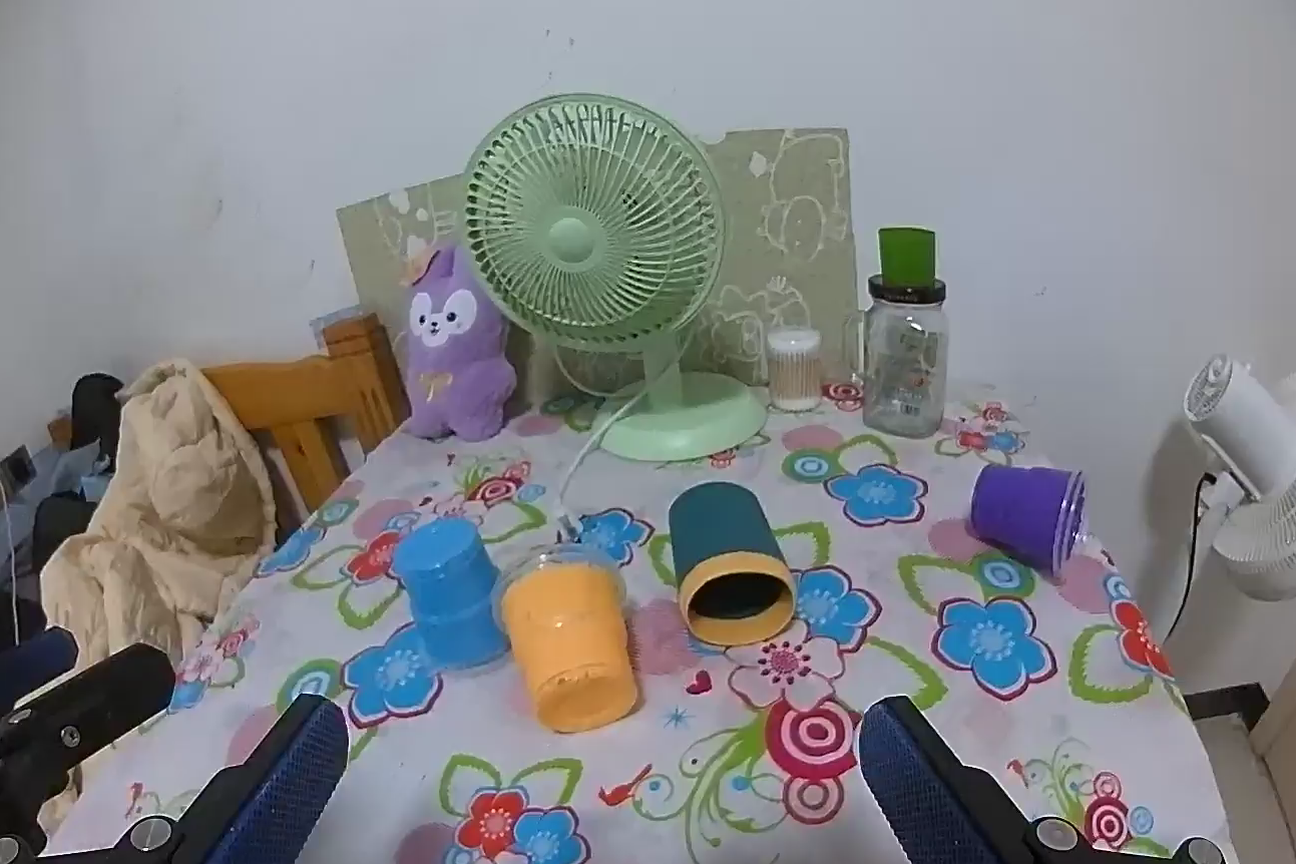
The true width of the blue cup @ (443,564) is 0.056 m.
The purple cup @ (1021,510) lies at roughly 0.333 m from the camera.
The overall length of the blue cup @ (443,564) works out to 0.091 m.
